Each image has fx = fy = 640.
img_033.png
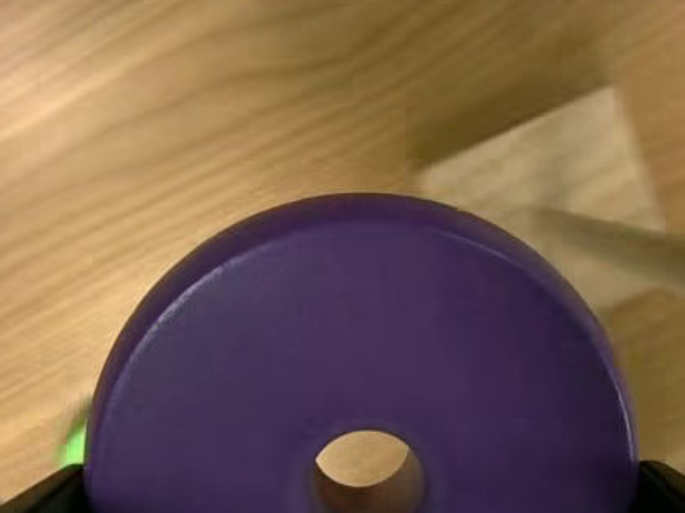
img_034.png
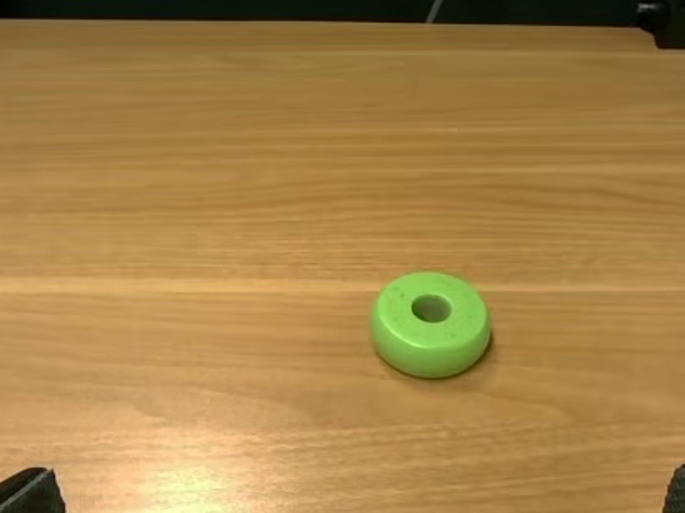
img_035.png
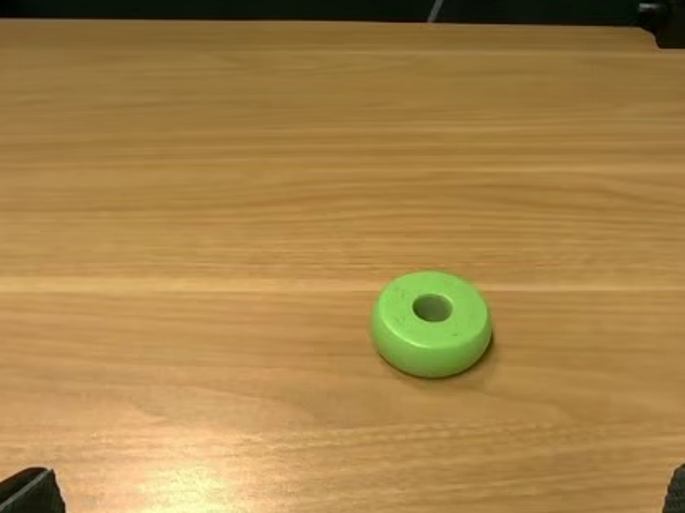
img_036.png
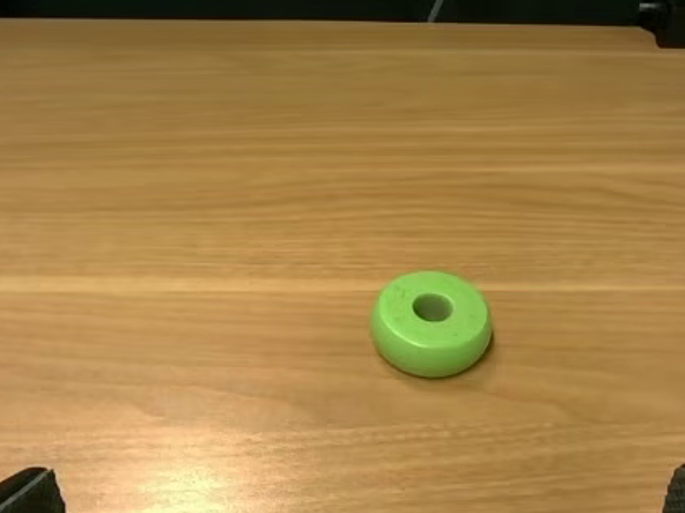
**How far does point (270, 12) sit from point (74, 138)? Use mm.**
248 millimetres.

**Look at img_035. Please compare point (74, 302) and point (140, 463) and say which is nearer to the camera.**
Point (140, 463).

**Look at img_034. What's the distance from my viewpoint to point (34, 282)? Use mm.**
317 millimetres.

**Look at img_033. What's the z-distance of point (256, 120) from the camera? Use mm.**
260 millimetres.

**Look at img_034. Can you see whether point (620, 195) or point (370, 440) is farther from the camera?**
Point (620, 195).

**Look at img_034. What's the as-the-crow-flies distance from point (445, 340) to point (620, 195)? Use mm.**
182 millimetres.

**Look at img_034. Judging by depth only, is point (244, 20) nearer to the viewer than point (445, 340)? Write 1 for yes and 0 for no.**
0

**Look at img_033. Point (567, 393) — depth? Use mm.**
79 millimetres.

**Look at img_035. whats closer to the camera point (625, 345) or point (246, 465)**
Point (246, 465).

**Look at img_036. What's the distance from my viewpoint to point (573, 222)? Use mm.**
354 millimetres.

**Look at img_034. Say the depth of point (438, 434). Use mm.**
247 millimetres.

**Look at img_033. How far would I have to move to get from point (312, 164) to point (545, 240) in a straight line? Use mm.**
99 millimetres.

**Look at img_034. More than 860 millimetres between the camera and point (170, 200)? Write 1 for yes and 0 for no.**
0

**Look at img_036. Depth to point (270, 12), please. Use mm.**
590 millimetres.

